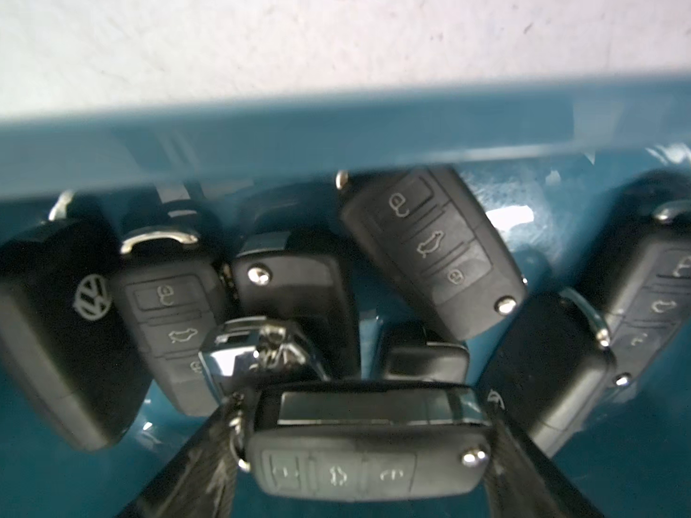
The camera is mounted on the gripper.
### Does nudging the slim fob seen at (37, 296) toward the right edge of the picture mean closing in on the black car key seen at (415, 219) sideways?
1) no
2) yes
2

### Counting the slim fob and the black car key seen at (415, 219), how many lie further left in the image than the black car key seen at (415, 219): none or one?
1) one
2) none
1

